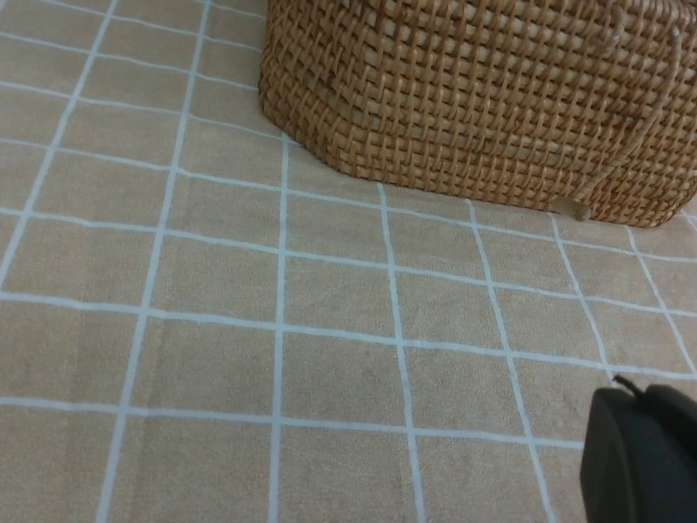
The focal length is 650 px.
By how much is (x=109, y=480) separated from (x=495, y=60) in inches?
8.16

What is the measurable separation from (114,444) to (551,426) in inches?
6.29

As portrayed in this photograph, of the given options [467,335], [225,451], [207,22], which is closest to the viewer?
[225,451]

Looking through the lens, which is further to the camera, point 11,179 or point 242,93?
point 242,93

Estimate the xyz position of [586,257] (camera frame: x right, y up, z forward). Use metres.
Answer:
(0.126, 0.002, 0.343)

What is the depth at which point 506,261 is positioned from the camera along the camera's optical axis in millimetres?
320

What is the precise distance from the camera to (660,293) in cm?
34.2

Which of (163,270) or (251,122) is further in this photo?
(251,122)

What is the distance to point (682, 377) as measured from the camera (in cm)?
30.1

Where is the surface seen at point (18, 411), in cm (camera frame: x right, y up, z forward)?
(-9.6, -4.4, 19.7)

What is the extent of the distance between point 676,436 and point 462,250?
0.732 ft

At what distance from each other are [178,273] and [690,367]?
0.784 feet

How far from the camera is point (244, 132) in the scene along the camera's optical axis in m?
0.33

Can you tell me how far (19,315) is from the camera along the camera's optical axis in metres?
0.22

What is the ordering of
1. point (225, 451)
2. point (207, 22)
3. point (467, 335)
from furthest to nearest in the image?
1. point (207, 22)
2. point (467, 335)
3. point (225, 451)

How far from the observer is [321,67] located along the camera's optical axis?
0.972 feet

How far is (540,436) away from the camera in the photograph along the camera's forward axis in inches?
9.82

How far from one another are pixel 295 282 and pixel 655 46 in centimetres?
17.9

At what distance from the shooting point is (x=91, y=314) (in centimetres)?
22.9

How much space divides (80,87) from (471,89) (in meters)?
0.18

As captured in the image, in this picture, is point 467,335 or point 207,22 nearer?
point 467,335

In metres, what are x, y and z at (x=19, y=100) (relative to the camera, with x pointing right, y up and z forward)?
(-0.144, 0.070, 0.297)

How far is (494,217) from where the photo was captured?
13.37 inches
